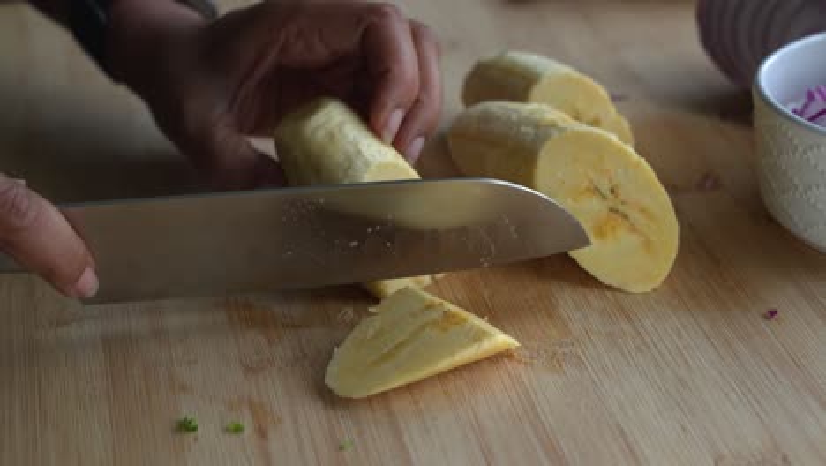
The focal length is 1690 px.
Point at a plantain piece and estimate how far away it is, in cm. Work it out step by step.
Position in the image: (578, 186)
Edge pixels: (470, 108), (675, 258)
Apparent span = sqrt((675 - 470)^2 + (258 - 108)^2) = 254 px
Physical span: about 7.2 cm
Depth = focal length * physical span / apparent span = 1690 * 7.2 / 254 = 47.9 cm
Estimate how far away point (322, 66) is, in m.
0.519
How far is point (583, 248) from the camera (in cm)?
47.3
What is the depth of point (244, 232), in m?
0.453
